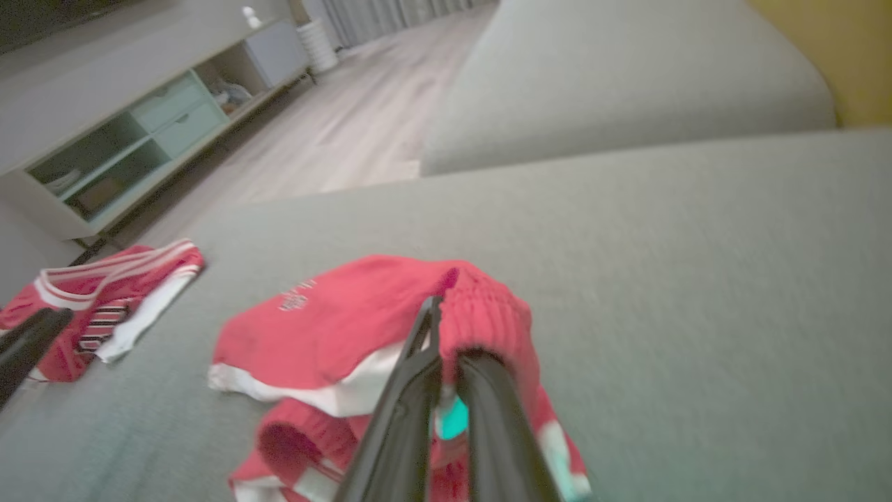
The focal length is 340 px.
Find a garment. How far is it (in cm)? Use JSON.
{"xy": [119, 290], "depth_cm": 40.8}
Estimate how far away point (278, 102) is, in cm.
275.6
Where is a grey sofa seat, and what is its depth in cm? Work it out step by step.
Position in the image: (599, 75)
Opposite edges: (450, 89), (795, 48)
Size in pixels = √((795 − 450)² + (89 − 48)²) = 347 px
Actual size ≈ 50.9 cm
Distance from the camera = focal length × actual size ÷ size in pixels = 340 × 50.9 ÷ 347 = 49.9 cm
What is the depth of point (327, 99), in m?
2.34
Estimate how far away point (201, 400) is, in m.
0.27
